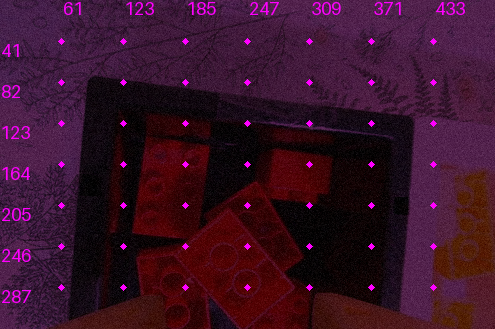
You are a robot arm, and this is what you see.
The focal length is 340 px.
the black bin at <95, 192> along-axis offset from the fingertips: 2.7cm
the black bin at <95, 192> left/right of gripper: left
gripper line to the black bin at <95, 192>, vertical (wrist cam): up: 2.2cm
